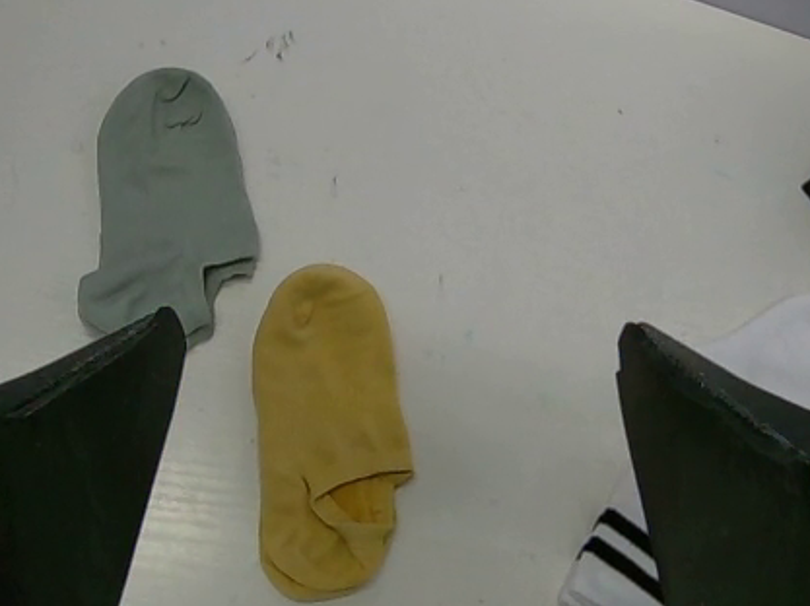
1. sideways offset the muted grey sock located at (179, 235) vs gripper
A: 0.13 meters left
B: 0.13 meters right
A: 0.13 meters left
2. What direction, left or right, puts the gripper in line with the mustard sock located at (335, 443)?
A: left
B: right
A: left
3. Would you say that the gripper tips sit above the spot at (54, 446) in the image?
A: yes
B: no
A: yes
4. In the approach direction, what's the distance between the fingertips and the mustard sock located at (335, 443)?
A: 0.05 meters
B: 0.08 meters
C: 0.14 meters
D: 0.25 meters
B: 0.08 meters
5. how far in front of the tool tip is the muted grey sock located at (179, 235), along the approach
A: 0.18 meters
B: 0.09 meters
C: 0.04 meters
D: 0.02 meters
A: 0.18 meters
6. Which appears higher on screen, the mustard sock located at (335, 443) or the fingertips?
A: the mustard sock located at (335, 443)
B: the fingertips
B: the fingertips
